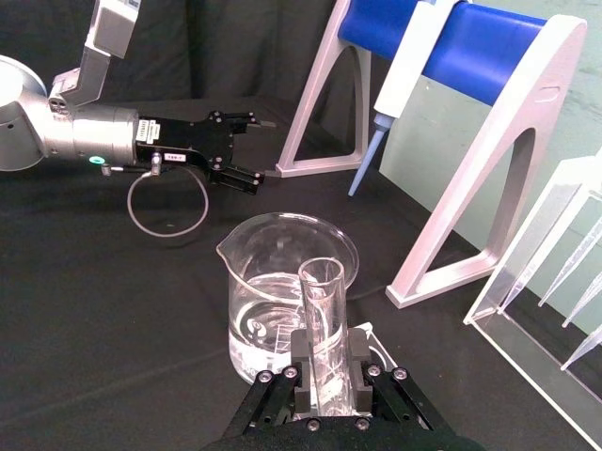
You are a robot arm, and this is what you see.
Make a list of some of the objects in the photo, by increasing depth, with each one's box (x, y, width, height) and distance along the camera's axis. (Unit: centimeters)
1. clear plastic pipette tip: [538, 217, 64, 90]; 30.5 cm
2. clear glass beaker: [216, 212, 142, 171]; 30.7 cm
3. clear plastic pipette tip: [499, 250, 46, 63]; 32.7 cm

